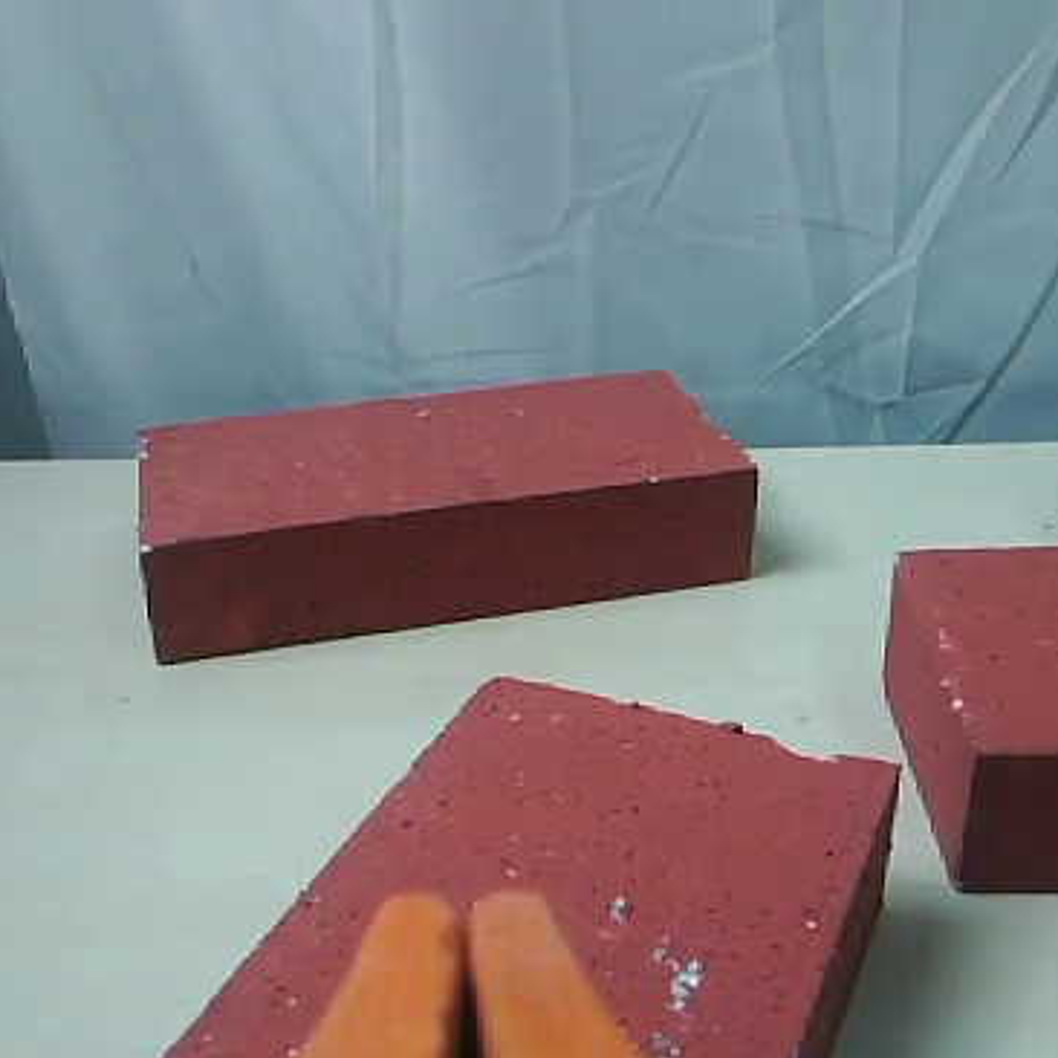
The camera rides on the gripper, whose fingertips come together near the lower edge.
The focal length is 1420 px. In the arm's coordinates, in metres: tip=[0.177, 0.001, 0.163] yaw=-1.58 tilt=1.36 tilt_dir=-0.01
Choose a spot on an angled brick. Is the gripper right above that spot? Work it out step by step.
Angled brick: pixel (686, 839)
Spot straight below the gripper: below the picture
Offset right in the picture ≈ 0.056 m
Offset up in the picture ≈ 0.188 m
Picture right, in the arm's axes = (cos(yaw), sin(yaw)) = (cos(-1.58), sin(-1.58)) = (-0.009, -1.000)
Picture up, in the arm's axes = (-sin(yaw), cos(yaw)) = (1.000, -0.009)
Move = offset right × picture right + offset up × picture up = 0.056 × (-0.009, -1.000) + 0.188 × (1.000, -0.009) = (0.187, -0.058) m
Goal = tip + move = (0.177, 0.001) + (0.187, -0.058) = (0.364, -0.057) m
Length of the move = √(0.187² + (-0.058)²) = 0.196 m
Lined up (within 0.02 m)? 0.196 ≥ 0.02, so no
